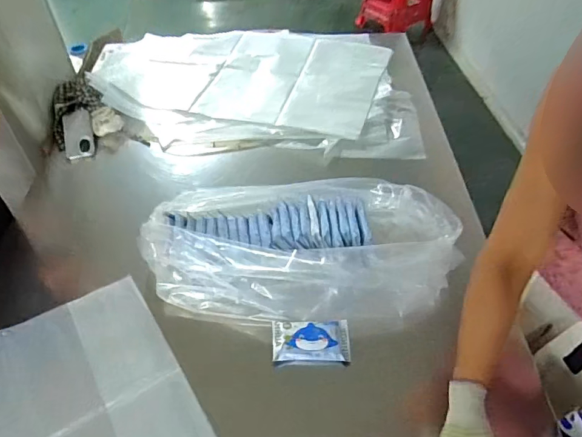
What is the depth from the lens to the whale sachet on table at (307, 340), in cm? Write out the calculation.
Opposite edges: (272, 343), (349, 343)
Real span parallel to the image plane ≈ 14.3 cm
Span in the image = 349 - 272 = 77 px
Focal length ≈ 450 px
Depth = focal length · real span / span in the image = 450 · 14.3 / 77 = 83.6 cm
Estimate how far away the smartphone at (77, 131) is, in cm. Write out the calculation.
Opposite edges: (74, 110), (83, 158)
Real span parallel to the image plane ≈ 13.7 cm
Span in the image = √((83 - 74)² + (158 - 110)²) = 49 px
Depth = focal length · real span / span in the image = 450 · 13.7 / 49 = 125.8 cm
